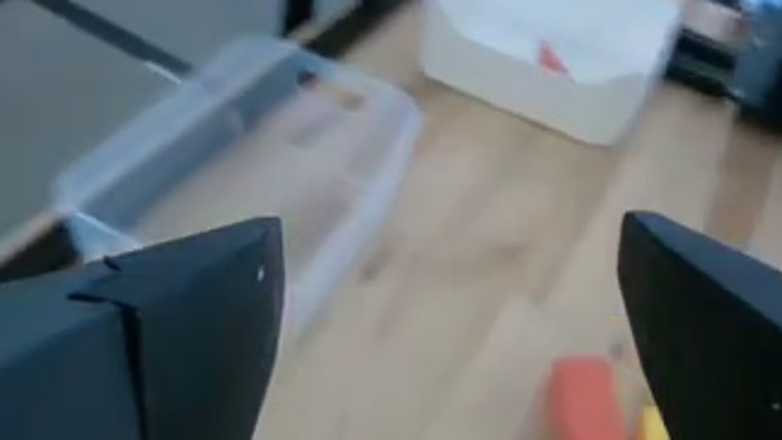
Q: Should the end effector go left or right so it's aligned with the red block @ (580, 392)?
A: right
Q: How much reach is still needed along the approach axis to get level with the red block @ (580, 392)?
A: 248 millimetres
